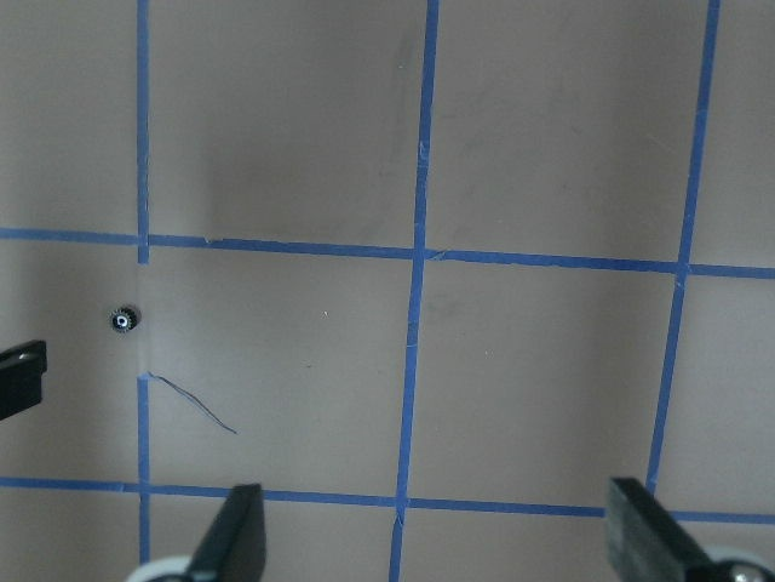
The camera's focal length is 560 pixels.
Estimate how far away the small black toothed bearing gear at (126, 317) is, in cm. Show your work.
True size ≈ 2.6 cm
Endpoints: (111, 325), (138, 312)
Apparent size = √((138 - 111)² + (325 - 312)²) = 30 px
Distance from the camera = focal length × true size / apparent size = 560 × 2.6 / 30 = 48.5 cm
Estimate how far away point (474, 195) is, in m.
0.495
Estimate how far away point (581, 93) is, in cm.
48.1
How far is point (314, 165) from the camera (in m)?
0.490
